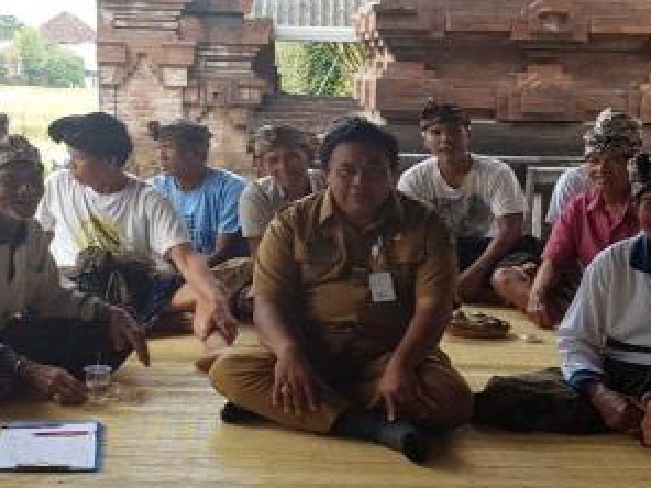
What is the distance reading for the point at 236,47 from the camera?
7893 millimetres

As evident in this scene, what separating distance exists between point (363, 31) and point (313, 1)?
15.2ft

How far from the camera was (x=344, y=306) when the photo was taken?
12.3ft

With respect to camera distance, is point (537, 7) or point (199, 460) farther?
point (537, 7)

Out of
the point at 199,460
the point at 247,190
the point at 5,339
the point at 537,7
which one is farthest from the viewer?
the point at 537,7

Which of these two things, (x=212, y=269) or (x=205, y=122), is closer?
(x=212, y=269)

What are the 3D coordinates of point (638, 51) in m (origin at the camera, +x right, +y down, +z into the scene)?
(2.05, -1.26, 7.38)

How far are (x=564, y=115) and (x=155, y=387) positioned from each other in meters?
4.15

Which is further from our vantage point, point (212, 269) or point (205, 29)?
point (205, 29)

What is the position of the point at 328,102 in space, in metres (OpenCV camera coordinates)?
(0.02, -1.09, 8.55)

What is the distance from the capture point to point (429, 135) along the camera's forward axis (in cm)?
561

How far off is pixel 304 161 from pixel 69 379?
71.7 inches

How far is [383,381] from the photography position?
11.7ft

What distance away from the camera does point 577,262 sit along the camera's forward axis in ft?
16.6

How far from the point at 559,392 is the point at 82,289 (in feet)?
6.89

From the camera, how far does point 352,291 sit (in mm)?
3738

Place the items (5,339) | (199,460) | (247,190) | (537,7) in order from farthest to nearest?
(537,7), (247,190), (5,339), (199,460)

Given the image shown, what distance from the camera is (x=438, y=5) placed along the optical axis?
709cm

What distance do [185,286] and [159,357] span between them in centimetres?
51

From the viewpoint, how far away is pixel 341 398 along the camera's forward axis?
3.66 m

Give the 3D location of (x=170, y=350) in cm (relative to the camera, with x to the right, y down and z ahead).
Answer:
(-67, 46, 467)

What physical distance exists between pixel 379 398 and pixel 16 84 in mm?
21383

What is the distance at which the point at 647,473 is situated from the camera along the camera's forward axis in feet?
10.9
